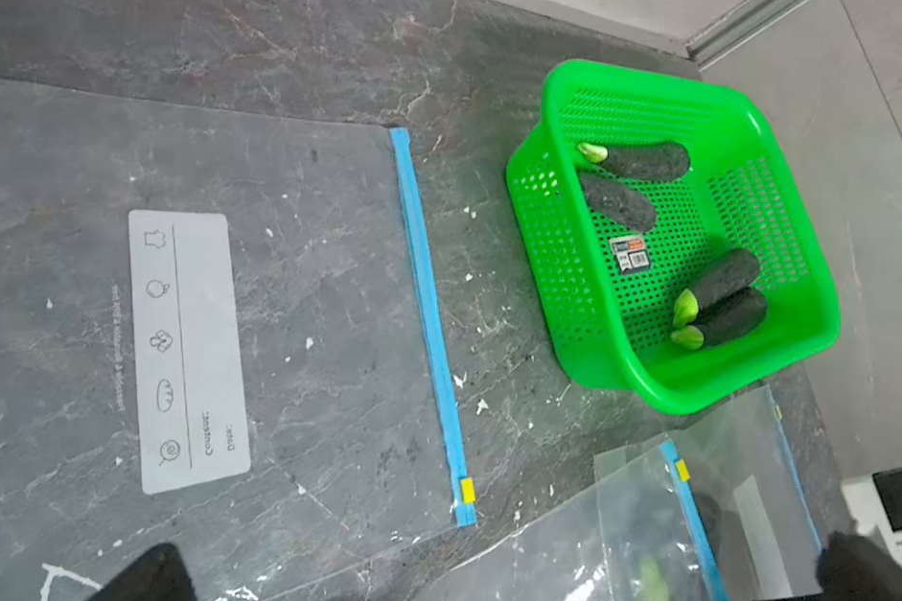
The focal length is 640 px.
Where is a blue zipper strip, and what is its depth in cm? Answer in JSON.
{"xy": [399, 134], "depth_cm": 49.2}
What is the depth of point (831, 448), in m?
0.77
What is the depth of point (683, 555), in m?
0.48
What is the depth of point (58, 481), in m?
0.30
